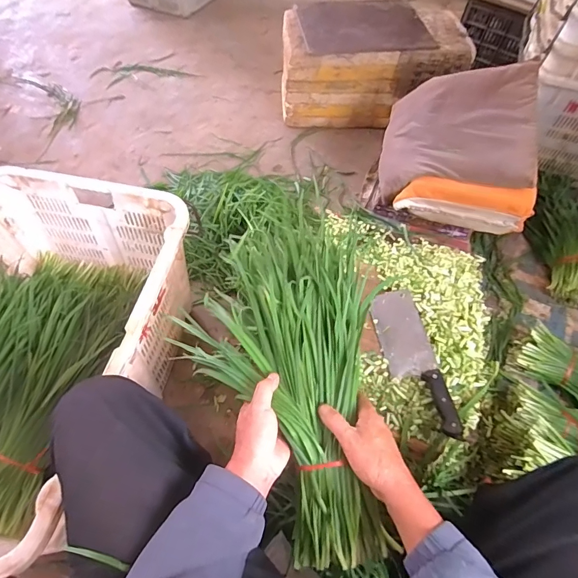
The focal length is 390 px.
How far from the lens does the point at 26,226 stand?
3.045 feet

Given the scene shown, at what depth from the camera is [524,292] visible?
118.5 cm

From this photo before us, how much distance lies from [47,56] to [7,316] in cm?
174.6

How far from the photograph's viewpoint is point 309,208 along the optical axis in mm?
1352

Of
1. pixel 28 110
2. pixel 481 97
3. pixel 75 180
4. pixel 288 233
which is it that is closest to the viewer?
pixel 288 233

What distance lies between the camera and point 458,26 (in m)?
1.431

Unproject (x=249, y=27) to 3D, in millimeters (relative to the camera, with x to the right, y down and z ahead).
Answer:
(-213, -1362, 2092)

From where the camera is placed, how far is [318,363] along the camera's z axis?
531 millimetres

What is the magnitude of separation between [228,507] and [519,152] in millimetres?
995

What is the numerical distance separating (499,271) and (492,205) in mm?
272

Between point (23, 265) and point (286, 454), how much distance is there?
0.792m

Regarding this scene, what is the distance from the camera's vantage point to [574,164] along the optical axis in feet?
4.239

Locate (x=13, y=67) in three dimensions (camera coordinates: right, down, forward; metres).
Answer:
(-1.295, -1.037, 1.820)

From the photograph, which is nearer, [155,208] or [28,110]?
[155,208]

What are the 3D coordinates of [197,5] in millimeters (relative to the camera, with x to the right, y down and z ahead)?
(-484, -1478, 2083)

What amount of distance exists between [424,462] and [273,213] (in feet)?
2.406

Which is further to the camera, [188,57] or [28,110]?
[188,57]

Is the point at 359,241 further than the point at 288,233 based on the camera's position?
Yes

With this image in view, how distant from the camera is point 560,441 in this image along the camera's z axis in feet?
2.551

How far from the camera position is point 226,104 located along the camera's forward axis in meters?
1.624

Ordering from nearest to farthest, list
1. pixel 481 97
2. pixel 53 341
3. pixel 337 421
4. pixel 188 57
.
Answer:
pixel 337 421 < pixel 53 341 < pixel 481 97 < pixel 188 57

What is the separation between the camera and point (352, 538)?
0.459 metres

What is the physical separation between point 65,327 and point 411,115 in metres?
1.059
